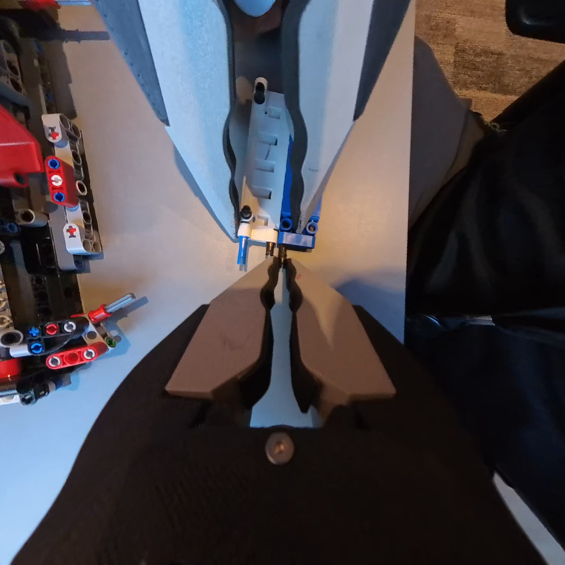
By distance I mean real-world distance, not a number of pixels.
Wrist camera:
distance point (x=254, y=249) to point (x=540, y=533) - 21.7 inches
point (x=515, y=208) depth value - 6.3 inches
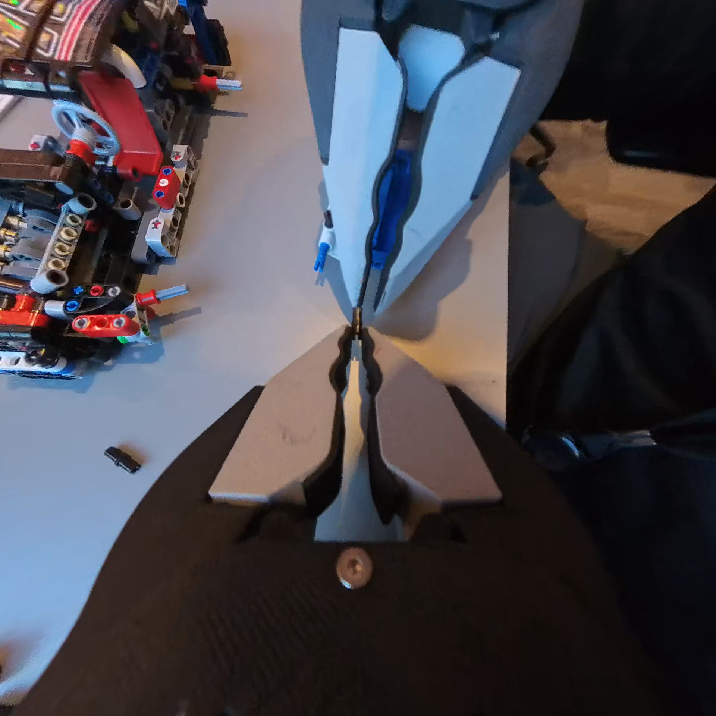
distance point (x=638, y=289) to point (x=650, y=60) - 6.5 inches
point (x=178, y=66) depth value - 7.3 inches
